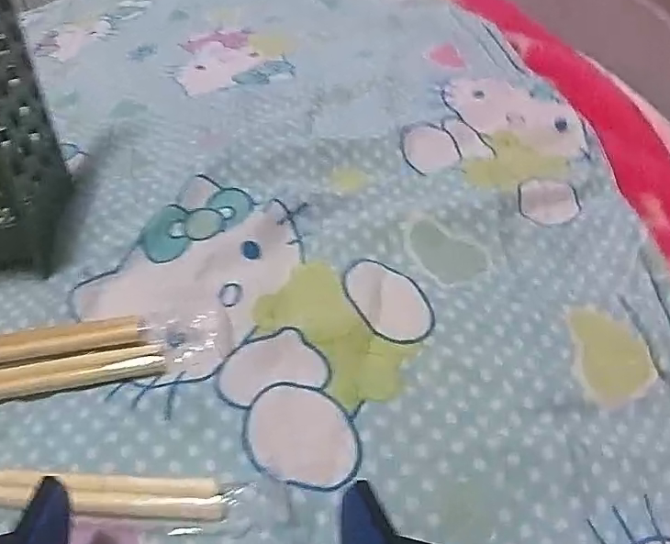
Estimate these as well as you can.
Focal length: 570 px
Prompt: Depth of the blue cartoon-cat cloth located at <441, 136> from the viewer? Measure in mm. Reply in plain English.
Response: Around 249 mm.

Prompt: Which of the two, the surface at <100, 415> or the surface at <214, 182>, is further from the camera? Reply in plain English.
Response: I'd go with the surface at <214, 182>.

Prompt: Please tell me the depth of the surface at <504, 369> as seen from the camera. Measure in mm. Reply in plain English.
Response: About 158 mm from the camera.

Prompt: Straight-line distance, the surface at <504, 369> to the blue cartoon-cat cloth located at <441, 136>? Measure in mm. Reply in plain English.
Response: I'd say 126 mm.

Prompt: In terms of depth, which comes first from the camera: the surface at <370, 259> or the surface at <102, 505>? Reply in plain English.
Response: The surface at <102, 505>.

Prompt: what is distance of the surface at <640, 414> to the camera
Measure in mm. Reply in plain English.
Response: Roughly 145 mm.

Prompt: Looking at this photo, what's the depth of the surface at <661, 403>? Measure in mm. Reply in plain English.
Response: Estimated at 147 mm.

